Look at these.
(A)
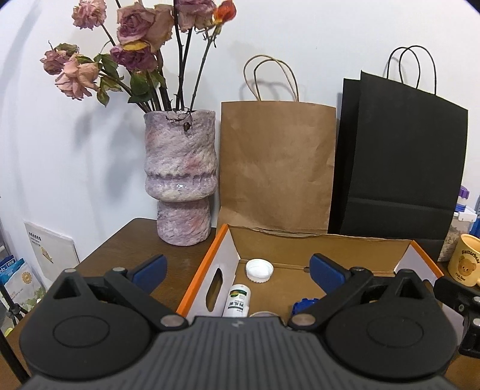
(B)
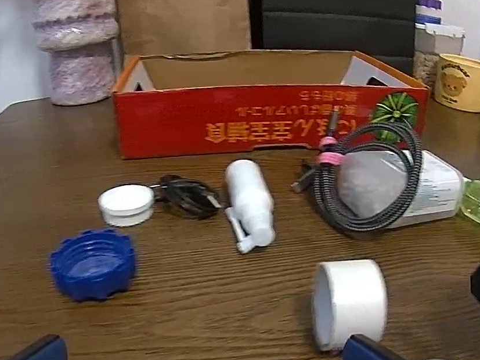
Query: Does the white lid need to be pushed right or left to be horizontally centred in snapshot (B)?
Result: right
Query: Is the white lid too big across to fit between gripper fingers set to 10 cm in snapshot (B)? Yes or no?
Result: no
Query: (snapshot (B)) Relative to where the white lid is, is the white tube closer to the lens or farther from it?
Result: closer
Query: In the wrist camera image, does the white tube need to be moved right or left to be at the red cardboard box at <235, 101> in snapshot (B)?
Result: left
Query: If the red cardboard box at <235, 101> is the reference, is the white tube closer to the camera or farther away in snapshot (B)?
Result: closer
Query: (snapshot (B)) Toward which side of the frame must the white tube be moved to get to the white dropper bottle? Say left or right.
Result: left
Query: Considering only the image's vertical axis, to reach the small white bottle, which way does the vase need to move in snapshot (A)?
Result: down
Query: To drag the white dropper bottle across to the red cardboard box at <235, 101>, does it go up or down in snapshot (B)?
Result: up
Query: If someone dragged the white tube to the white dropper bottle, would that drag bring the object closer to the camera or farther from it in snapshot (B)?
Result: farther
